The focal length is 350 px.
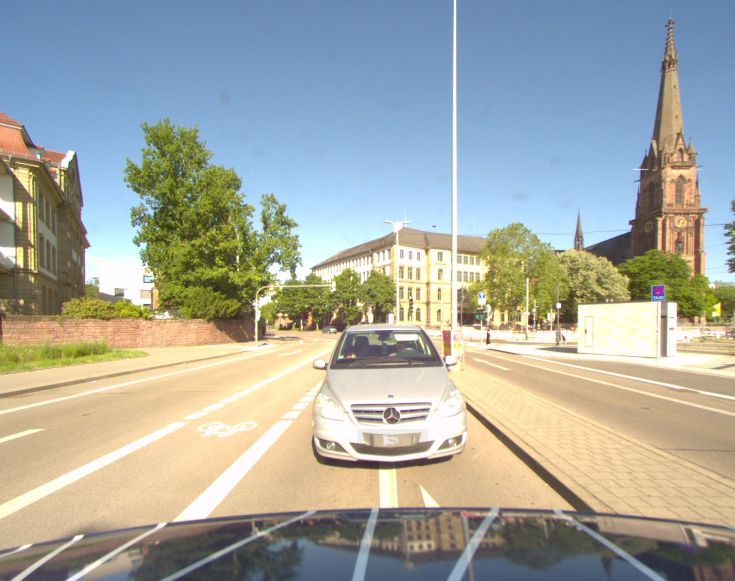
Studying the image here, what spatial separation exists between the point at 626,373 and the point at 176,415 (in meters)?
14.1

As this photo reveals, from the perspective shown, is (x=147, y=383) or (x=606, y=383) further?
(x=147, y=383)

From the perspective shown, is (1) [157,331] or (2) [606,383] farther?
(1) [157,331]

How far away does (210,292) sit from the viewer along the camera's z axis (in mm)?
32760

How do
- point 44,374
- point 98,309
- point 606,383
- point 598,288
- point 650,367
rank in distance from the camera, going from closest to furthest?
point 606,383
point 44,374
point 650,367
point 98,309
point 598,288

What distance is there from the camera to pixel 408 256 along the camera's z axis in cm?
7926

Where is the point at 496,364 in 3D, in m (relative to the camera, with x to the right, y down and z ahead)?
(5.54, 3.20, 14.73)

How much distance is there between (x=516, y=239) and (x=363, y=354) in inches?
2552

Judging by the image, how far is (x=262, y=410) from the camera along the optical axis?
7.25m

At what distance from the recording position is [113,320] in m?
24.7

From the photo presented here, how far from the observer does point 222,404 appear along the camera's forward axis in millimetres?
7992

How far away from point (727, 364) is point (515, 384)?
43.8ft

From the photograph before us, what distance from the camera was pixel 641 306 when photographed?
56.6 feet

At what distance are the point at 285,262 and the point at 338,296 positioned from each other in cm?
4252

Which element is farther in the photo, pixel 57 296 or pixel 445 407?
pixel 57 296

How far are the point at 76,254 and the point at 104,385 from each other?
162 feet

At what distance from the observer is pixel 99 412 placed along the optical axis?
24.5 ft

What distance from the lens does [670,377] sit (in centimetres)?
1125

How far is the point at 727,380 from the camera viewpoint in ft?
34.1

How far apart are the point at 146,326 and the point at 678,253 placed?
98359mm

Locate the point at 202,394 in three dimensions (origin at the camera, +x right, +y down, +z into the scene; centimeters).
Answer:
(-437, 279, 930)

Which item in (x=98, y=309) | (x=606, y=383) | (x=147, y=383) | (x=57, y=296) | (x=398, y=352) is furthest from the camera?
(x=57, y=296)

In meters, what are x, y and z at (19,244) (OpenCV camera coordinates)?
(-28.79, -3.64, 30.81)
